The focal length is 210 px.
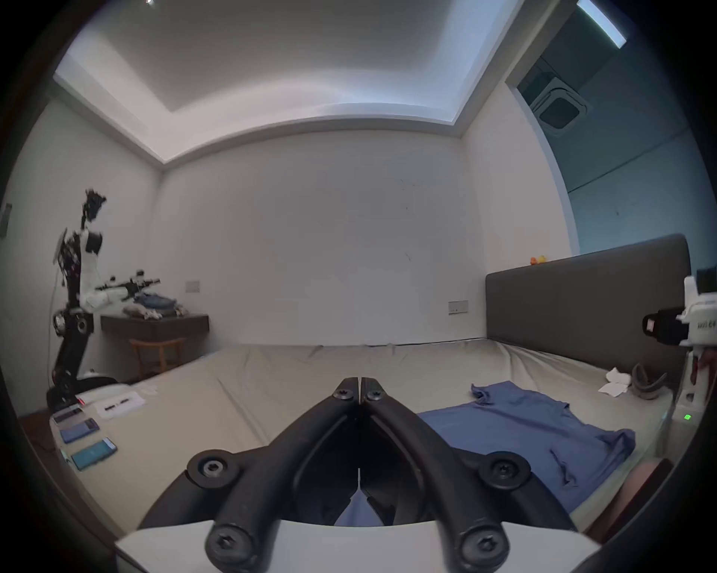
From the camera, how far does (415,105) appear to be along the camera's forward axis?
1.480 m

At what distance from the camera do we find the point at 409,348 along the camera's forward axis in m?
1.368

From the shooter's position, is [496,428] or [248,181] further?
[248,181]

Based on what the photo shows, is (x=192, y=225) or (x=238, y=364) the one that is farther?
(x=192, y=225)

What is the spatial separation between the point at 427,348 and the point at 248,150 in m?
2.264

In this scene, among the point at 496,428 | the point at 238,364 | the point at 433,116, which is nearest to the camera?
the point at 496,428

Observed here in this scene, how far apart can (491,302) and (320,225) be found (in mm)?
1421

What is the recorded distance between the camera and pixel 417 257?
1.537 metres

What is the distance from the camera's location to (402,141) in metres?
1.582

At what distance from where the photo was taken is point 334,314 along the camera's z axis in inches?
59.26

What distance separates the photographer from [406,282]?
1.528 m

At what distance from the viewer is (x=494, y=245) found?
4.668ft

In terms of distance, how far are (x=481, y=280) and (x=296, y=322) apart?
1475 mm

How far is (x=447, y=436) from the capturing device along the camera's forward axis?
42.9 centimetres

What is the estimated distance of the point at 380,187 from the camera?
5.102 ft

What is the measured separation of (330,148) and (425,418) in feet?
6.353

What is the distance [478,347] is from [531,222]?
875 mm

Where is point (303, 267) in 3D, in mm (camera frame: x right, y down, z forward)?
(-404, -146, 1513)

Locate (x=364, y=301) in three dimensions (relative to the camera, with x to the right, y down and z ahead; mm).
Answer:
(41, 97, 1515)

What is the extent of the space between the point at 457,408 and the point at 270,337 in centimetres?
134.9

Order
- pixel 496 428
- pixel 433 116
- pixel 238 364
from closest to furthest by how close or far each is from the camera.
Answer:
1. pixel 496 428
2. pixel 238 364
3. pixel 433 116

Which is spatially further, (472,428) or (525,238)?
(525,238)

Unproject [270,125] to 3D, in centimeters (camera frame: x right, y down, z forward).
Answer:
(-79.0, -145.8, 143.4)
